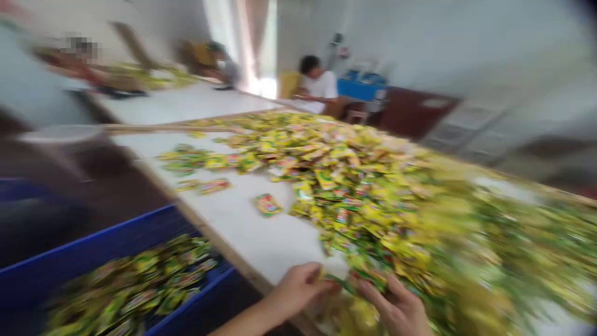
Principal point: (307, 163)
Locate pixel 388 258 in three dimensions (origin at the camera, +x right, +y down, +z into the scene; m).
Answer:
(0.202, 0.315, 0.370)

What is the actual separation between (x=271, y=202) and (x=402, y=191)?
411 millimetres

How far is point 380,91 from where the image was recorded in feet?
8.927

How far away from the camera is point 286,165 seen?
1.817 ft

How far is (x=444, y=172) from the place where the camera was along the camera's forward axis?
617mm

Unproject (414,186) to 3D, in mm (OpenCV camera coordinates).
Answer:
(345, 96, 479)

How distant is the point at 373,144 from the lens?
0.534 meters

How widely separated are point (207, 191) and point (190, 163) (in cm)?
21.5

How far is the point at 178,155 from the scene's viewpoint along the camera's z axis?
1.990ft

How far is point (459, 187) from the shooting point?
57.1 cm

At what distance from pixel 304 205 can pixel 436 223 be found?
1.197ft

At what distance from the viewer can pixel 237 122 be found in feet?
3.173

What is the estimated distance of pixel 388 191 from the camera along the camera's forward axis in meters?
0.444

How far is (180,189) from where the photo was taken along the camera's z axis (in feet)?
1.685

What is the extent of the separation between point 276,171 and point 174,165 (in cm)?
39.9

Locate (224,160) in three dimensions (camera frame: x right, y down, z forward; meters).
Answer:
(-0.330, -0.022, 0.581)
